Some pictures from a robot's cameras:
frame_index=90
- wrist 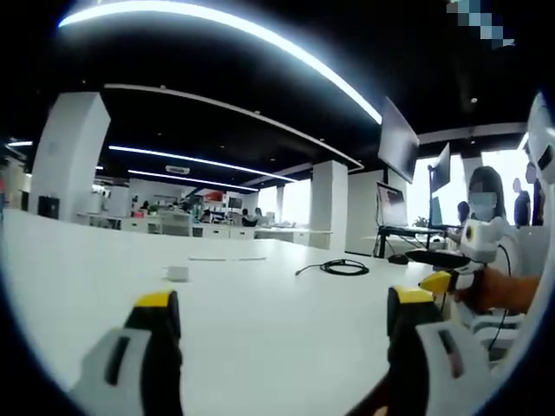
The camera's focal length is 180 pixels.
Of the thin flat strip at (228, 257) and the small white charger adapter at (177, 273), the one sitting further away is the thin flat strip.
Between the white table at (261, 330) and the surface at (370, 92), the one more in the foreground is the white table at (261, 330).
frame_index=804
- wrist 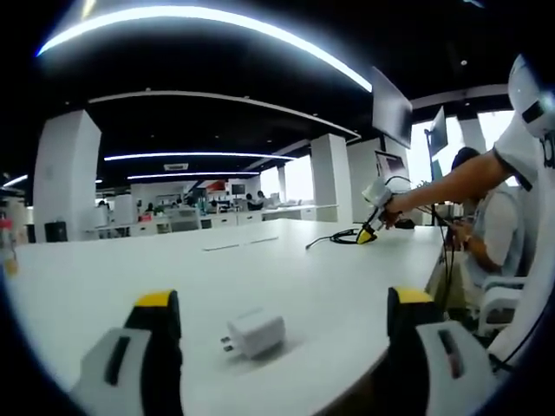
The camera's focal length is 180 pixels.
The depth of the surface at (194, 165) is 226.9 inches.
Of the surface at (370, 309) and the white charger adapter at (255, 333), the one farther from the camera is the surface at (370, 309).
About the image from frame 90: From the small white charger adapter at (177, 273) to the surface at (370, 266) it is 24.4 inches.
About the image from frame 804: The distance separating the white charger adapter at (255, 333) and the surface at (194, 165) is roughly 259.5 inches.
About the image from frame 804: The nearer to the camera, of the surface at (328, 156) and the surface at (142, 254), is the surface at (142, 254).
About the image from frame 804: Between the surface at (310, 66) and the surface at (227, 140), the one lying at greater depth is the surface at (227, 140).
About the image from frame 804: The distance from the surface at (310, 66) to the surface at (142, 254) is 117.5 inches.
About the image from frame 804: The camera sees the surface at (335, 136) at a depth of 181.5 inches.
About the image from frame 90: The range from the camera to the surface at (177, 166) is 207.3 inches.
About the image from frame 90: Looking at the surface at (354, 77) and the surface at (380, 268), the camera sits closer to the surface at (380, 268).
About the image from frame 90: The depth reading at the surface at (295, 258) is 28.8 inches.
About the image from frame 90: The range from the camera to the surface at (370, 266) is 23.5 inches.
